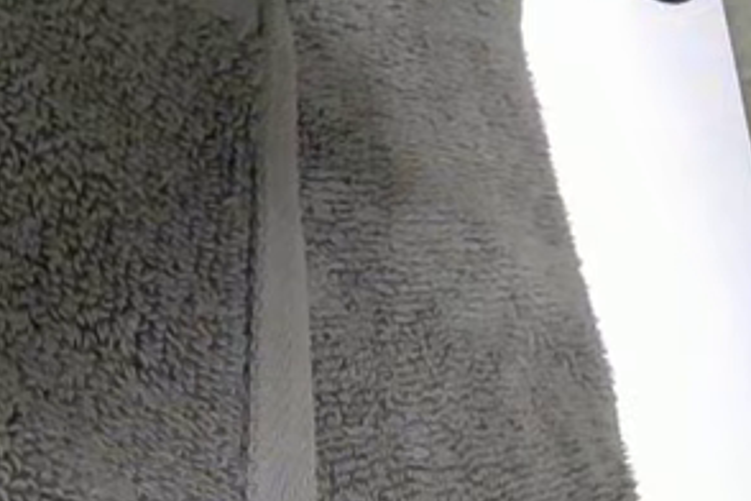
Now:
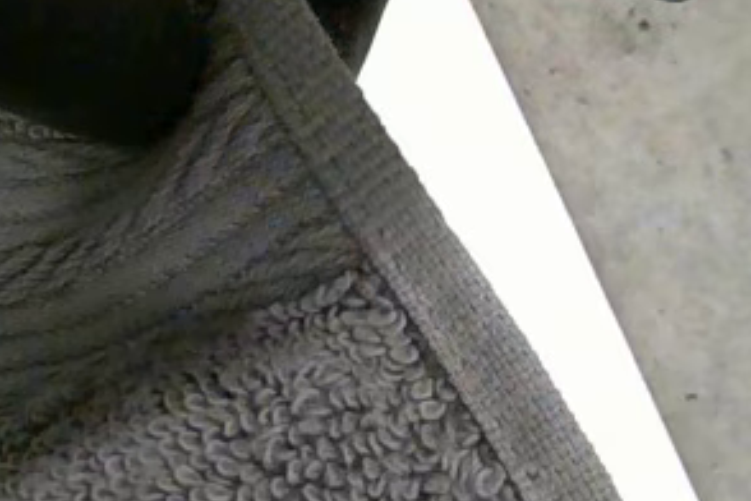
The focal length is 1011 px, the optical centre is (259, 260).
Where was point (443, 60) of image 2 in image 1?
[746, 405]
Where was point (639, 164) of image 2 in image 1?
out of view
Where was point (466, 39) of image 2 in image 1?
out of view
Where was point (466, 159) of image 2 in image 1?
out of view
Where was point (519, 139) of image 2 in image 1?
out of view
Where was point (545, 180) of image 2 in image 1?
out of view
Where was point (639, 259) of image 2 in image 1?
out of view
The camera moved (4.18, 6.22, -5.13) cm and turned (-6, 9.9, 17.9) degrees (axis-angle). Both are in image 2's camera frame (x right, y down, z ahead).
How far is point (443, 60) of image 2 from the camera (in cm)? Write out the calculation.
In image 1: (746, 405)
Lens distortion: small
Without the rotation = (746, 405) rotated by (6, -9.9, -17.9) degrees = (550, 174)
Parallax in y = 174 - 60 = 114 px
Pixels from centre = 174 - 260 = -86 px
Depth = (focal length * move down - pixels from centre * move ahead) / parallax = (1011 * 6.22 - (-86) * (-5.13)) / 114 = (6288.42 - 441.18) / 114 = 5847.24 / 114 = 51.3 cm
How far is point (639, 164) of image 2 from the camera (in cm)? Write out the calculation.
In image 1: out of view, so can't triangulate
Estimated depth ≈ 53.2 cm
